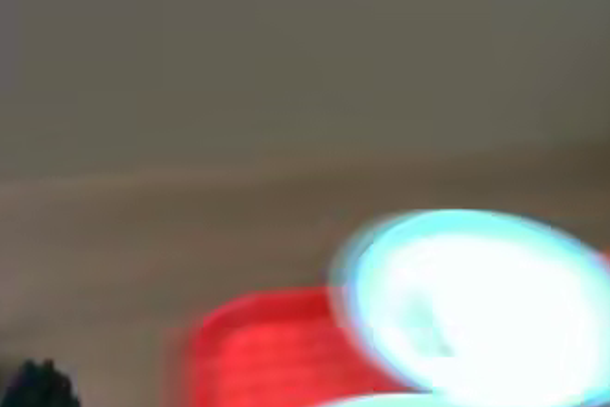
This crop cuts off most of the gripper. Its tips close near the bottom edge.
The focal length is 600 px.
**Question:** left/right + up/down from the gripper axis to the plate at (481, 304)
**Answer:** The gripper should go 7.4cm right and 18.1cm down.

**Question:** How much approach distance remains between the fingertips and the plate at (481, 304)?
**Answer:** About 26.6cm, forward only.

